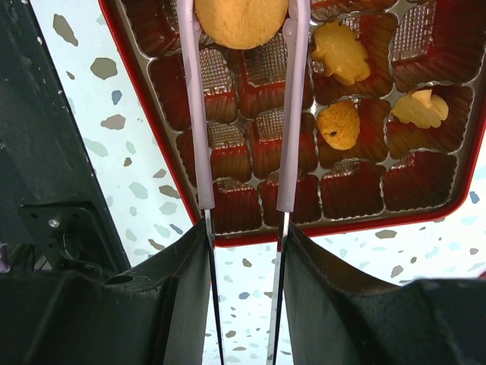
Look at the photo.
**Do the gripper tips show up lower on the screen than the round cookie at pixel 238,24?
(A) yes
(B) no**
(A) yes

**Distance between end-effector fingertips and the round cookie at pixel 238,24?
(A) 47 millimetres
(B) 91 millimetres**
(B) 91 millimetres

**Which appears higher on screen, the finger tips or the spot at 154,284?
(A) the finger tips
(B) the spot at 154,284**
(A) the finger tips

